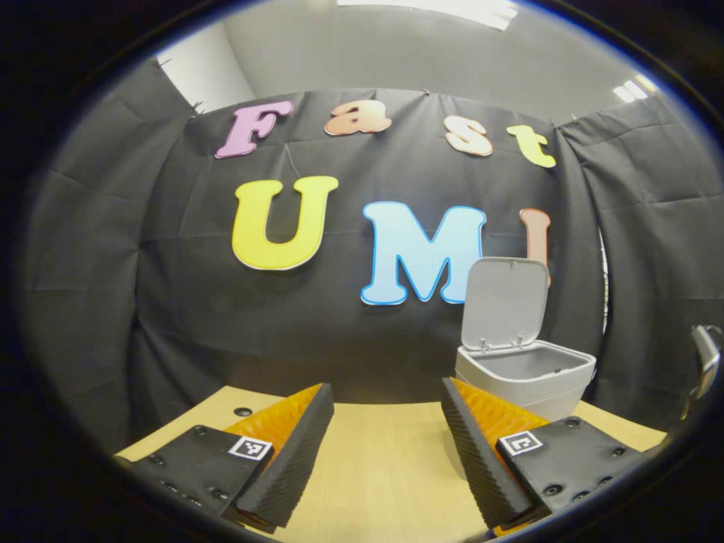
Query: Camera-wise, the surface at <440, 311> or the surface at <419, 431>, which is closer? Answer in a sentence.
Result: Out of the surface at <440, 311> and the surface at <419, 431>, closest to the camera is the surface at <419, 431>.
Query: Relative to the camera, is the surface at <504, 250> farther off than the surface at <412, 448>?
Result: Yes.
Query: I want to know how far the surface at <438, 338> is from the camera. Answer in a sentence.
Result: The surface at <438, 338> lies at roughly 713 mm from the camera.
Query: How much distance separates the camera from the surface at <188, 239>? Answer in a sentence.
Result: Looking through the camera, the surface at <188, 239> is about 753 mm away.
Query: If you stretched a string from the surface at <492, 173> straight to the surface at <188, 239>, how long would it be? Answer in a sentence.
Result: Between the surface at <492, 173> and the surface at <188, 239>, the distance is 1234 mm.
Query: Find the depth of the surface at <492, 173>. Answer in a sentence.
Result: The surface at <492, 173> lies at roughly 798 mm from the camera.
